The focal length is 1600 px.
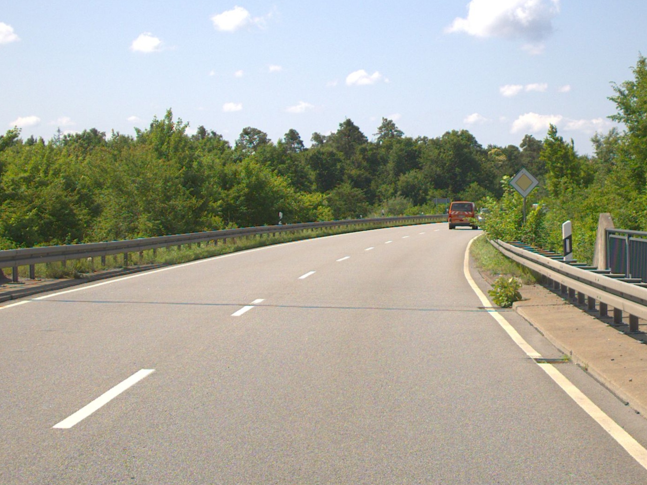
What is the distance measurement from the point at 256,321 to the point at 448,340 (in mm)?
3954

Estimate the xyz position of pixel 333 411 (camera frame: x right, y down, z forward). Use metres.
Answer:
(0.07, 1.27, 12.09)

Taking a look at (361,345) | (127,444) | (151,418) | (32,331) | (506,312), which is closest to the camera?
(127,444)

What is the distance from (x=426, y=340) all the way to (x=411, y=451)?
8.83m

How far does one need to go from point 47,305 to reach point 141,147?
43620 mm

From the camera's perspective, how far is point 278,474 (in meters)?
9.25

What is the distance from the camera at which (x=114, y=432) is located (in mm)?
10872

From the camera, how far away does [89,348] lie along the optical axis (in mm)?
17376

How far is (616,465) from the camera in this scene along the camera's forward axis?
31.6 ft

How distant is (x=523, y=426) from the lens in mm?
11294

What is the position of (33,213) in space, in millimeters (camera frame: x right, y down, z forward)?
(-9258, -938, 51318)

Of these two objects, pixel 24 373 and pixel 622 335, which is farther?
pixel 622 335

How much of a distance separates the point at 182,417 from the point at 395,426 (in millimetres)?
1634

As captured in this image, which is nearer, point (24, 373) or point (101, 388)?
point (101, 388)

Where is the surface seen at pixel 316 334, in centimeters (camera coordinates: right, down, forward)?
(-9, 112, 1952)

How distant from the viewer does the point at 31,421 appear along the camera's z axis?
11413 millimetres

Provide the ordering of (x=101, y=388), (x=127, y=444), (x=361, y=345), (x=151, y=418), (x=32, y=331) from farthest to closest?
(x=32, y=331) > (x=361, y=345) > (x=101, y=388) > (x=151, y=418) > (x=127, y=444)

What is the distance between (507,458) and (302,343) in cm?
871

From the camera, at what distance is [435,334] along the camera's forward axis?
19.6m

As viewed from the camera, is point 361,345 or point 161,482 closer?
point 161,482

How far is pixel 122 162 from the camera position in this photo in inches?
2525

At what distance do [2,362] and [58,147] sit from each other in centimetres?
5448

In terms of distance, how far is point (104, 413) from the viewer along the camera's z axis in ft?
38.8
